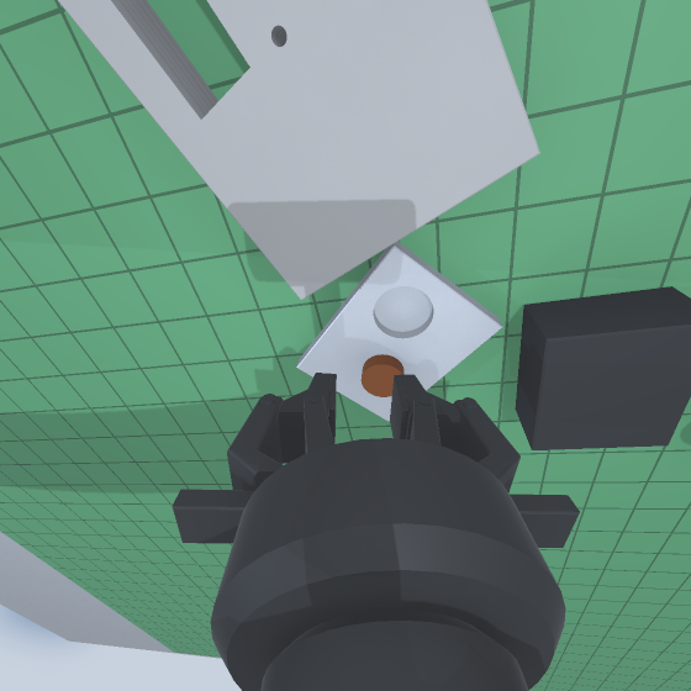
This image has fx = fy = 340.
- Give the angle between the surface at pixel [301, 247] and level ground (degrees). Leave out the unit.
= 0
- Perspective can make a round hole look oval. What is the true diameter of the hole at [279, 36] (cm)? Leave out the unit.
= 0.4
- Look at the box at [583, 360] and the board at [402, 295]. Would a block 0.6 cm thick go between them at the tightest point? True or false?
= True
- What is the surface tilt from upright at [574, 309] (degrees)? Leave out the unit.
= 0
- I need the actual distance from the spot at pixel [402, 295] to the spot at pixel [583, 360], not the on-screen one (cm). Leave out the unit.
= 7.4
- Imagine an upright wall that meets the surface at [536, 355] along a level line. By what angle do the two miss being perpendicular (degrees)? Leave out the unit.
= 90
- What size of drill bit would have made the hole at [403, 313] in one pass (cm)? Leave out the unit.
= 2.6
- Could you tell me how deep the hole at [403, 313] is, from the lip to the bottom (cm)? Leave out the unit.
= 0.6
